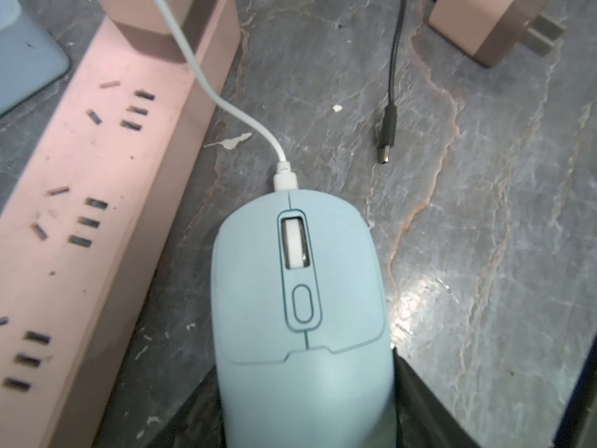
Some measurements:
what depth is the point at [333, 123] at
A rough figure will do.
13 cm
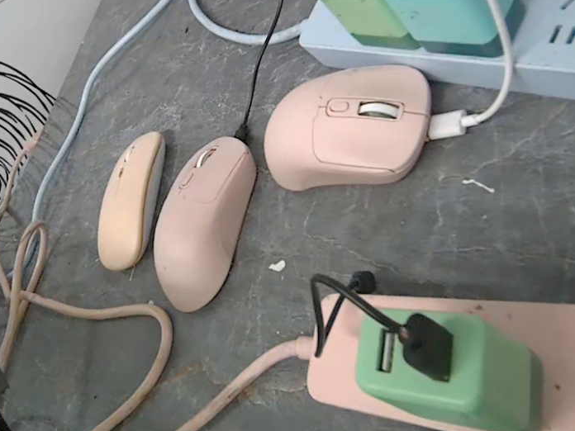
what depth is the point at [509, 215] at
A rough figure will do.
25 cm
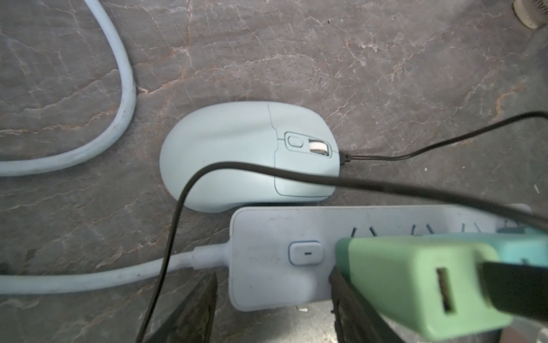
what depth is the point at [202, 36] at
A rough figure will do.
15 cm
